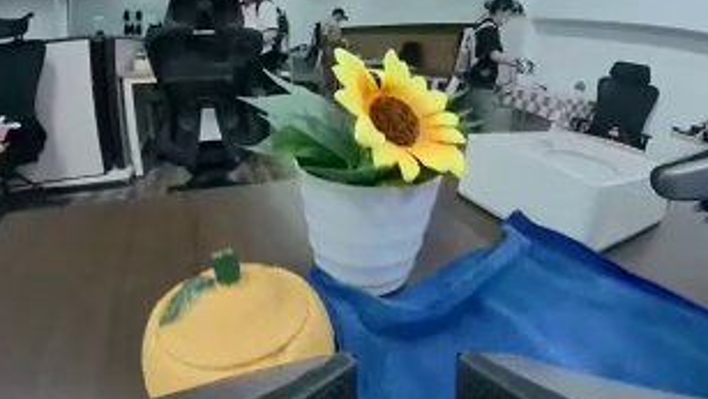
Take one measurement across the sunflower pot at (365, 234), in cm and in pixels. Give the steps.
Actual size ~ 8.2 cm
Opposite edges: (307, 231), (422, 237)
Apparent size = sqrt((422 - 307)**2 + (237 - 231)**2) = 115 px
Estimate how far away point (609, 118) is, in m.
2.576
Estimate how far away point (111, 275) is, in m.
0.234
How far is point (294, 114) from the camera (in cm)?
18.7
